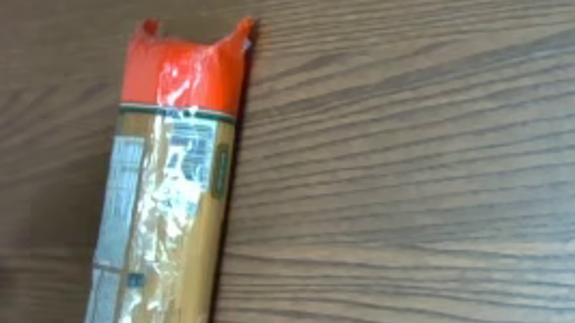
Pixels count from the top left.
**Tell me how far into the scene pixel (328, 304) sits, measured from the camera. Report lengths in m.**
0.417 meters.

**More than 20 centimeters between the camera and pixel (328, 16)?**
Yes.

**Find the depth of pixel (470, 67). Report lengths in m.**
0.395 meters.

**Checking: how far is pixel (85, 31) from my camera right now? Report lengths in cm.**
56.2 centimeters.

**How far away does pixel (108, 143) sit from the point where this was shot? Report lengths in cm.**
52.9 centimeters.

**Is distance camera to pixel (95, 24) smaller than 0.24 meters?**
No.

